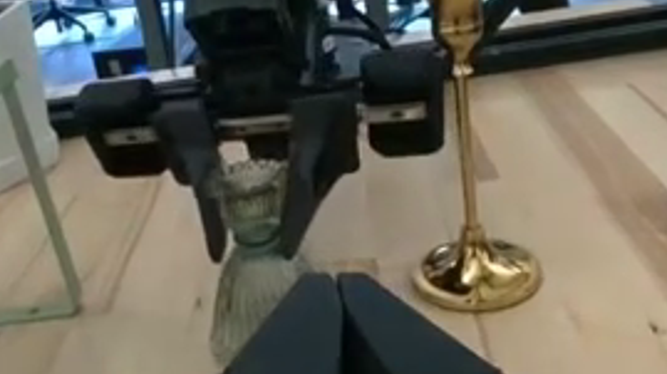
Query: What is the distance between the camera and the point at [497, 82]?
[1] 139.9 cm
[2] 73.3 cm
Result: [2]
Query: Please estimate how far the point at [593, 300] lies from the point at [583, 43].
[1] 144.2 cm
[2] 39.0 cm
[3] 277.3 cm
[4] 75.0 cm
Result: [2]
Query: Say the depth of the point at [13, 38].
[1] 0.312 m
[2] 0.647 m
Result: [2]
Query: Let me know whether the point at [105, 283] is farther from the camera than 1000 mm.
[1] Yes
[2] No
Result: [2]
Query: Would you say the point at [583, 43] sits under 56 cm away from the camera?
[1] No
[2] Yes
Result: [1]
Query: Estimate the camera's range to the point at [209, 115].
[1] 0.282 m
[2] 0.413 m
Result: [2]
